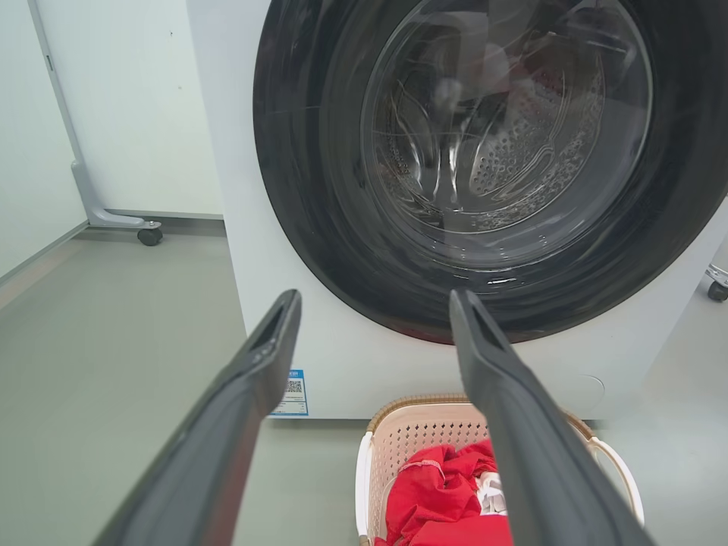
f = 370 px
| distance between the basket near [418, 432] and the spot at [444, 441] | 42 millimeters |
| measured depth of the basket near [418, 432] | 514 millimeters |
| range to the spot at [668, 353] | 835 millimeters |
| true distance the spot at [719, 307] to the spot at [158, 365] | 1495 millimeters |
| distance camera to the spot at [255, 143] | 374 millimeters |
